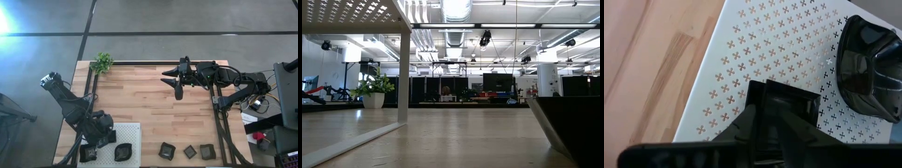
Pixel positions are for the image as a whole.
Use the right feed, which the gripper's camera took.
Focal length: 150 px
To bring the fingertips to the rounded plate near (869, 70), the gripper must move 0.097 m right, 0.021 m up and 0.040 m forward.
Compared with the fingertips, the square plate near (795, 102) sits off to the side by 0.024 m right.
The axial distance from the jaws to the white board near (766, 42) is 0.056 m.
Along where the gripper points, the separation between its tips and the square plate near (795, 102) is 0.019 m.
